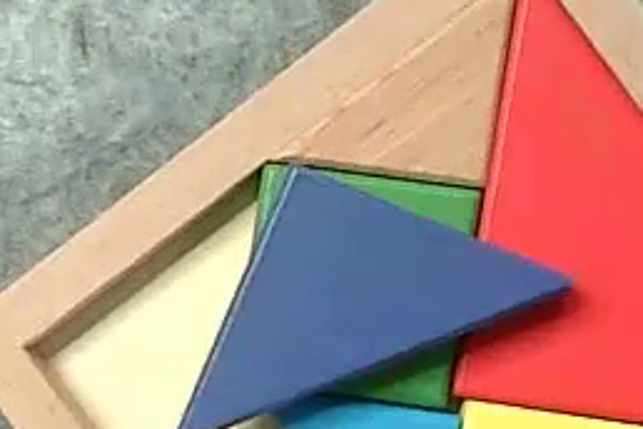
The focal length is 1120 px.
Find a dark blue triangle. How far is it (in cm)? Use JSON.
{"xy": [355, 283], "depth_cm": 17.5}
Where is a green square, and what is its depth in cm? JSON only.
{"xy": [422, 377], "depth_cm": 17.8}
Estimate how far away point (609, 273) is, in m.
0.174
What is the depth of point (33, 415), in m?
0.187
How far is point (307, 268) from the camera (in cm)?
17.6
